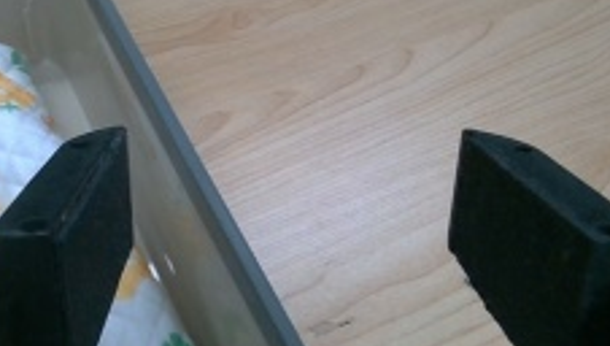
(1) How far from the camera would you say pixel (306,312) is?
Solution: 24.3 cm
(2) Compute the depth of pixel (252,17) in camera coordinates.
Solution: 33.0 cm
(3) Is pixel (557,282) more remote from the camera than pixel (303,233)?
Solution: no
